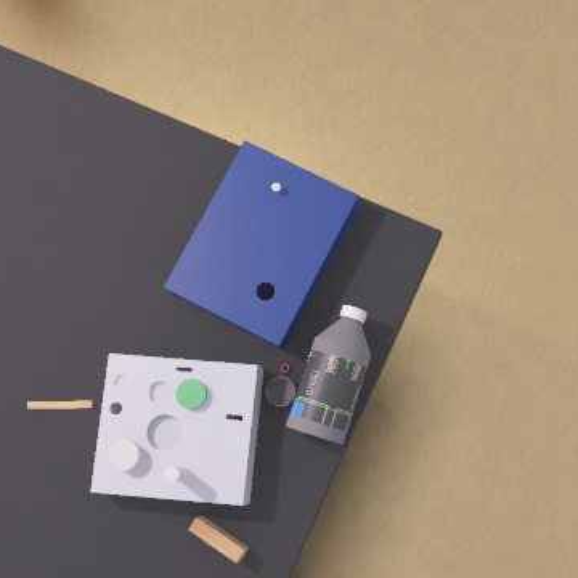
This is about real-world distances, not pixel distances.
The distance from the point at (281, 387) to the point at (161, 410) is 0.143 m.
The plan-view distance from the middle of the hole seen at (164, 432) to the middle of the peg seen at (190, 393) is 0.054 m.
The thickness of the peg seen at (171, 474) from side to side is 0.017 m.
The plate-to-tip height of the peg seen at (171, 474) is 0.049 m.
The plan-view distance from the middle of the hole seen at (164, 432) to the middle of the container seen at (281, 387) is 0.139 m.
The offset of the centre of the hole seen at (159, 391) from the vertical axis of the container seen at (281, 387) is 0.138 m.
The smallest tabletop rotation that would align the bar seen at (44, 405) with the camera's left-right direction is 0°.
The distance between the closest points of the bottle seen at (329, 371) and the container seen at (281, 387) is 0.009 m.
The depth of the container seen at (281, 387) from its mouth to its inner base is 0.012 m.
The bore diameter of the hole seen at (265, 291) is 0.022 m.
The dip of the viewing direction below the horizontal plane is 77°.
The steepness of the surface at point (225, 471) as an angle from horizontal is 0°.
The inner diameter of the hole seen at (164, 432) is 0.042 m.
